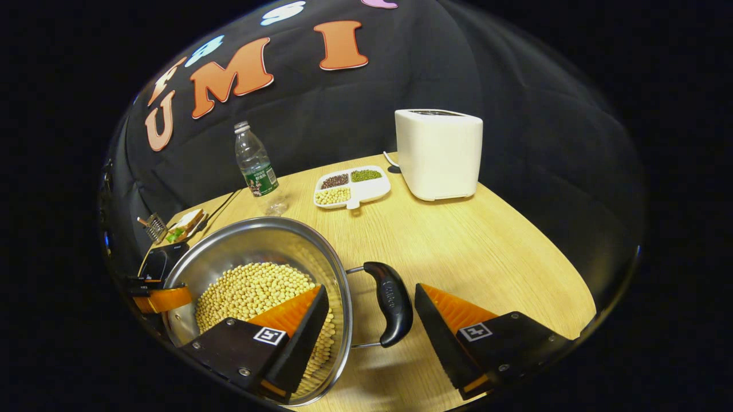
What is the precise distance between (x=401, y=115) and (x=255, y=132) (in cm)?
49.5

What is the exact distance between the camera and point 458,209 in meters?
0.292

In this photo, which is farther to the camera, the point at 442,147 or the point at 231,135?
the point at 231,135

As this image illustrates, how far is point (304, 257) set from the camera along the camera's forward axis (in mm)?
198

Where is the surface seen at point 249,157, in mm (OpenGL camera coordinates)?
(-216, 109, -270)

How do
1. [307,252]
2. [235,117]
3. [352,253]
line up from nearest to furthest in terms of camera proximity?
1. [307,252]
2. [352,253]
3. [235,117]

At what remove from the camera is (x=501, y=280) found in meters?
0.163

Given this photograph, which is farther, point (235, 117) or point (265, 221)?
point (235, 117)

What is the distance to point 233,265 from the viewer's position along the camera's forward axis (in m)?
0.212

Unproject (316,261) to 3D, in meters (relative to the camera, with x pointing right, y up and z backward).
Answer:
(-0.054, -0.061, -0.181)

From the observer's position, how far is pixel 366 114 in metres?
0.540

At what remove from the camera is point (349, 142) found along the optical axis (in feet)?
1.938

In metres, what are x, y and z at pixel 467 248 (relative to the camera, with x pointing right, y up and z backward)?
(0.136, -0.060, -0.218)

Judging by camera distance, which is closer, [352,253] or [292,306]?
[292,306]

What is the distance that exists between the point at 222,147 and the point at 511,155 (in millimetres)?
1101

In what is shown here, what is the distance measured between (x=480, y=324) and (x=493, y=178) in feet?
2.609

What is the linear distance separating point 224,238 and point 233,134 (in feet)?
1.674

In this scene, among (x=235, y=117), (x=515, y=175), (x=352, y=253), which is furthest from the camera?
(x=515, y=175)

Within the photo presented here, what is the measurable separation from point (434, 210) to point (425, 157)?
10.3cm

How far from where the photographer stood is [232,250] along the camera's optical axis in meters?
0.210

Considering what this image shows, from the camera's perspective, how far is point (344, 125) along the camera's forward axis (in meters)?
0.552

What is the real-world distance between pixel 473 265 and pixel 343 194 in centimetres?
27.0

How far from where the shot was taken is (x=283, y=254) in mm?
216
